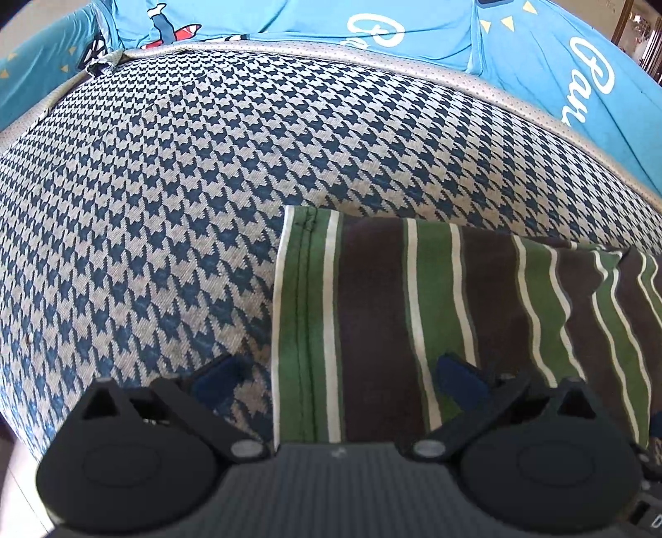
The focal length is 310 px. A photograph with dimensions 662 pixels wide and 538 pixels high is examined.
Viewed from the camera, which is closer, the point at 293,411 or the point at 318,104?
the point at 293,411

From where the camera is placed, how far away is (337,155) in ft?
0.696

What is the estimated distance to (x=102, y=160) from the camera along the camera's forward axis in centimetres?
21.2

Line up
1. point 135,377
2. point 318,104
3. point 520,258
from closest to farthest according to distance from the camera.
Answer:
point 135,377 < point 520,258 < point 318,104

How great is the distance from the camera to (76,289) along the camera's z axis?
0.496 feet

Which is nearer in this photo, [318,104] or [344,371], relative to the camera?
[344,371]

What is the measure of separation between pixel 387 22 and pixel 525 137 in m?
0.218

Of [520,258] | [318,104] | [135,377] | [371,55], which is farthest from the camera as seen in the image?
[371,55]

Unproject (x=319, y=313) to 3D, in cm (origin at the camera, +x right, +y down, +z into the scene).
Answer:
(-0.9, 1.4, 15.3)

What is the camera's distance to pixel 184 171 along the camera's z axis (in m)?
0.203

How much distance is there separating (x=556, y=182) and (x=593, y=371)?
6.88 inches

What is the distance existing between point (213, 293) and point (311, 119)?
6.64 inches

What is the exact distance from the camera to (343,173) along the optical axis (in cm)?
20.4

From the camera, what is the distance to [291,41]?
311mm

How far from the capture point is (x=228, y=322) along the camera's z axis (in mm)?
151

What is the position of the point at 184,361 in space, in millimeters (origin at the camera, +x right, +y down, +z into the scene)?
(-78, 38, 139)

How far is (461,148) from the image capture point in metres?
0.225

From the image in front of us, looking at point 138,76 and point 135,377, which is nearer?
point 135,377

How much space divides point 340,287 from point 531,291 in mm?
115

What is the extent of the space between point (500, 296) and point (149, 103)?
0.386 metres

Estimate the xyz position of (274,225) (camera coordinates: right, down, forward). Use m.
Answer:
(-0.039, -0.036, 0.181)

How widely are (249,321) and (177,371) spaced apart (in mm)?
46

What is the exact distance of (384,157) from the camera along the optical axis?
8.39 inches
